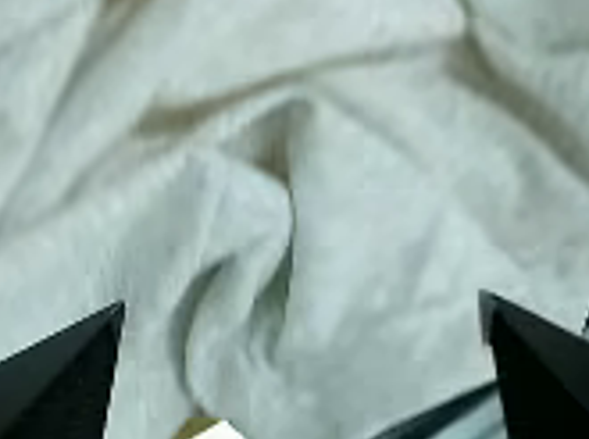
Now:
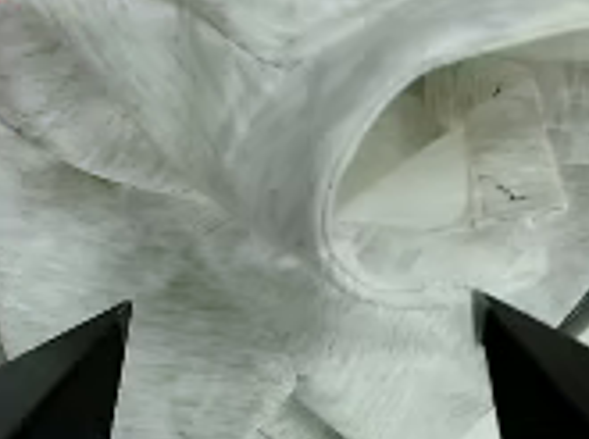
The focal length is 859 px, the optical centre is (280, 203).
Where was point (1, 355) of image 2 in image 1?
out of view
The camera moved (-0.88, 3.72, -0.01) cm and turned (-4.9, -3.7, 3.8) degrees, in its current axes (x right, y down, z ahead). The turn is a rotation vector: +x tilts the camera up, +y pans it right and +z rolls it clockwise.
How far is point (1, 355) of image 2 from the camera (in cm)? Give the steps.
Match in image 1: out of view, so can't triangulate
Estimated depth: about 30.2 cm
